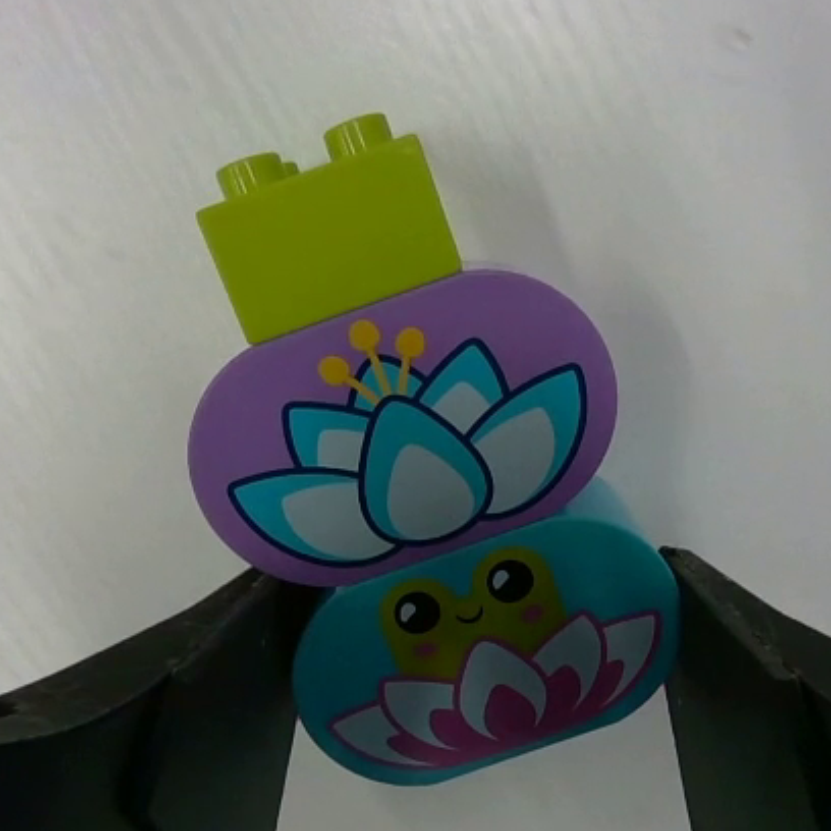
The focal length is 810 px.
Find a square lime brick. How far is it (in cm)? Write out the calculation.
Location: (328, 241)
Edges: (216, 264), (434, 185)
Size in pixels = √((434 - 216)² + (264 - 185)²) = 232 px
Physical size ≈ 3.0 cm
Depth = focal length × physical size / size in pixels = 810 × 3.0 / 232 = 10.5 cm
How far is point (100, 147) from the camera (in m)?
0.130
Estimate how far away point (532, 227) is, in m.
0.138
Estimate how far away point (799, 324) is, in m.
0.145
